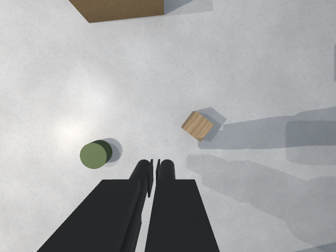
> What's the distance between the spot at 194,159 and the block at pixel 196,126?
Going straight from the spot at 194,159 to the block at pixel 196,126 covers 6.1 cm.
> What's the distance between the cylinder at pixel 95,154 and the spot at 31,106?
Going straight from the cylinder at pixel 95,154 to the spot at 31,106 covers 12.1 cm.
> What's the distance between the spot at 65,155 and the spot at 215,58?
Going straight from the spot at 65,155 to the spot at 215,58 covers 25.9 cm.
> What's the distance between the spot at 31,227 and the spot at 190,32?
Going straight from the spot at 31,227 to the spot at 190,32 covers 37.9 cm.
> closer to camera: the spot at 65,155 or the block at pixel 196,126?
Checking the spot at 65,155 against the block at pixel 196,126, the one with less depth is the block at pixel 196,126.
> The cylinder at pixel 95,154 is how far from the camera?
Looking through the camera, the cylinder at pixel 95,154 is about 19.7 cm away.
> Report the depth value at the spot at 31,227.
The image puts the spot at 31,227 at a depth of 23.0 cm.
> Need depth of the spot at 149,14 from the camera.
Measured from the camera, the spot at 149,14 is 19.2 cm away.
